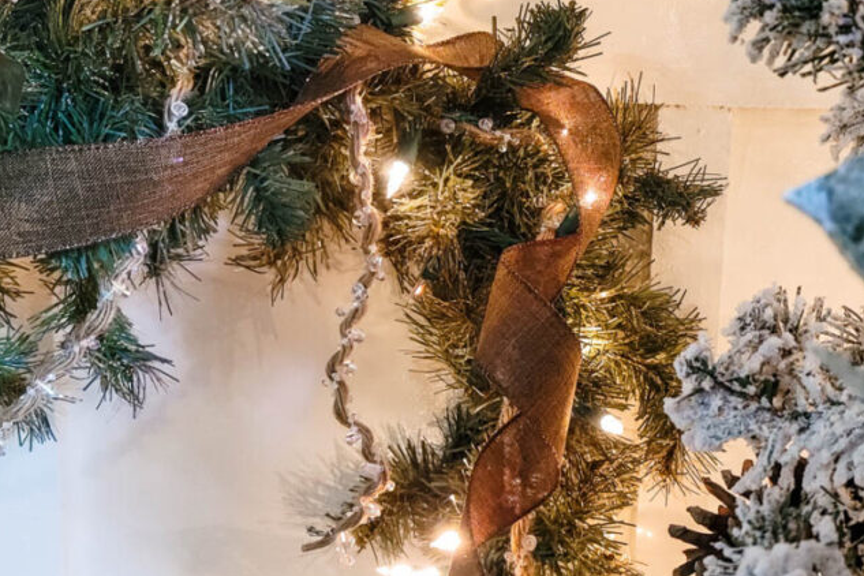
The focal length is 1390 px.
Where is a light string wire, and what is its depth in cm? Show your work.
Location: (350, 340)
Opposite edges: (350, 558), (362, 93)
Apparent size = sqrt((362 - 350)**2 + (558 - 93)**2) = 465 px
True size ~ 33.1 cm
Depth = focal length * true size / apparent size = 1390 * 33.1 / 465 = 98.9 cm
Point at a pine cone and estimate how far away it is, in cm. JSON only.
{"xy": [863, 531], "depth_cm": 73.9}
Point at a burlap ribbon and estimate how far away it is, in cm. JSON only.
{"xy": [490, 509], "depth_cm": 92.6}
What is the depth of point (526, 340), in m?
0.921
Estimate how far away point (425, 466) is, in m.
1.102
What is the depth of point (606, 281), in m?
1.070
